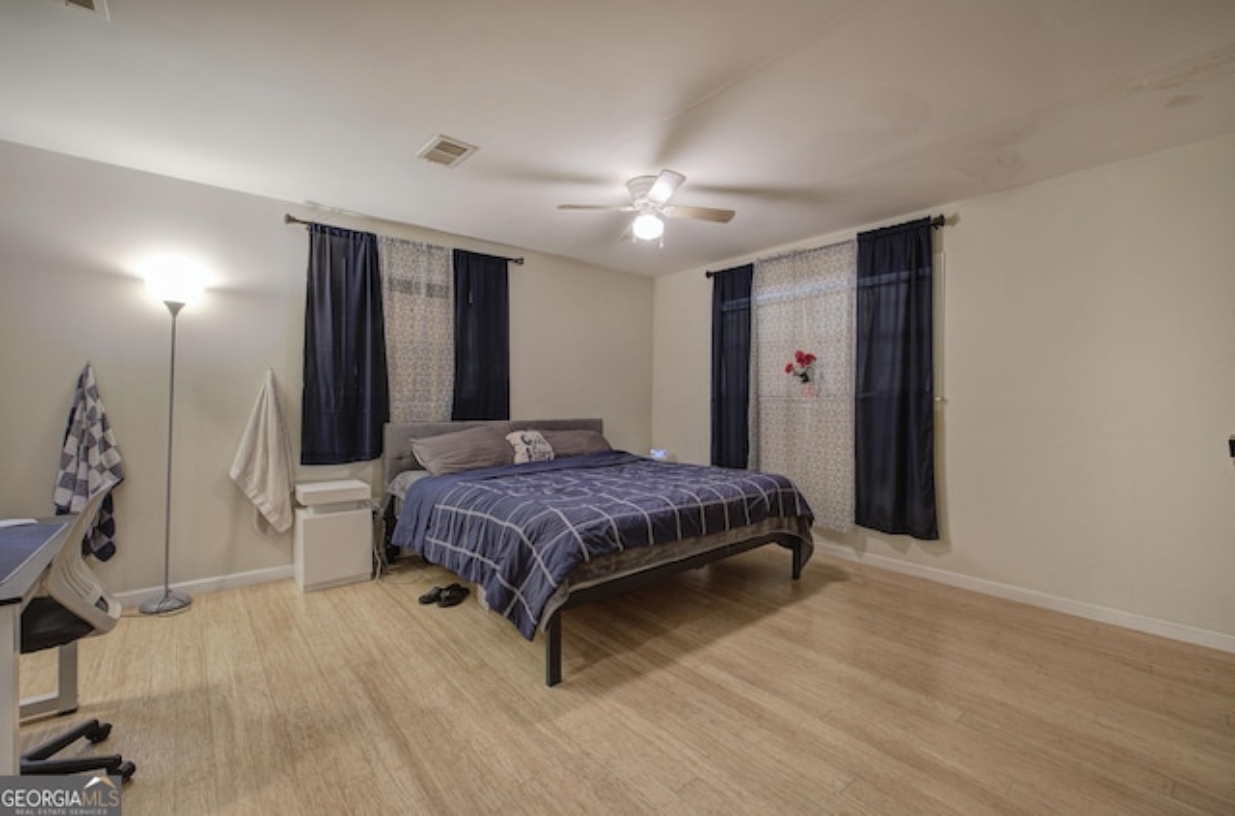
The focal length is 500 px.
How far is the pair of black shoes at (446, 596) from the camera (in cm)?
316.8
